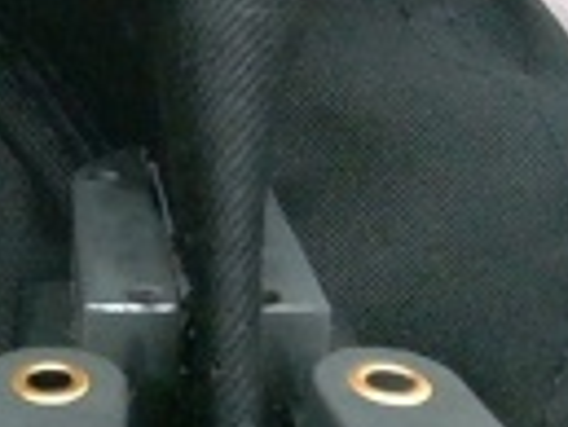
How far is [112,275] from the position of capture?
8.4 centimetres

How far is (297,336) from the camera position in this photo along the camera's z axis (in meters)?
0.084

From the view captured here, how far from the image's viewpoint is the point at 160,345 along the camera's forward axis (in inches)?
3.21

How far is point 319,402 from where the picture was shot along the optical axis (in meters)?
0.073
